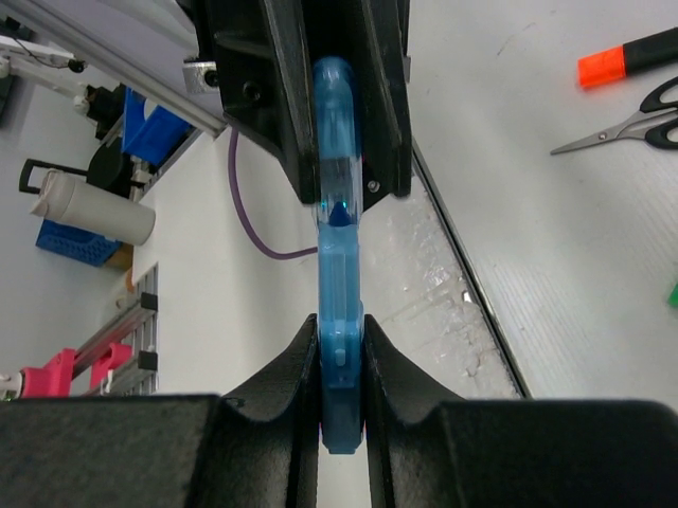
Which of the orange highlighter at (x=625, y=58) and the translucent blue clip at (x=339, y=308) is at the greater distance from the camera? orange highlighter
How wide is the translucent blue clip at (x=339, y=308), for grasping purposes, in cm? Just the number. 1.0
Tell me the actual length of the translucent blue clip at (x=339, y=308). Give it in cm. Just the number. 10.1
